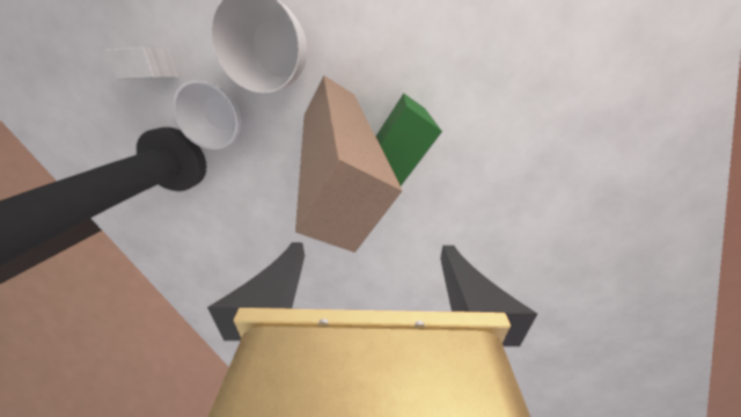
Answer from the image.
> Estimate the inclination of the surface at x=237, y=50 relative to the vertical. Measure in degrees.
16 degrees
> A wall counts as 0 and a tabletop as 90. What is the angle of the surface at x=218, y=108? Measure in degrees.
90 degrees
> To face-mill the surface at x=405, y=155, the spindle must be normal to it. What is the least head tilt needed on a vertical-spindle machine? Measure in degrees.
0 degrees
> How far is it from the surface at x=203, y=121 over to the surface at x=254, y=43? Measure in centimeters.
12.3 cm
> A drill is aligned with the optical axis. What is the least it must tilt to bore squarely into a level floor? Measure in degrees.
26 degrees
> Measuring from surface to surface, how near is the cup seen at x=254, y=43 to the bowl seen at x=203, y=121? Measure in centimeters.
3.5 cm
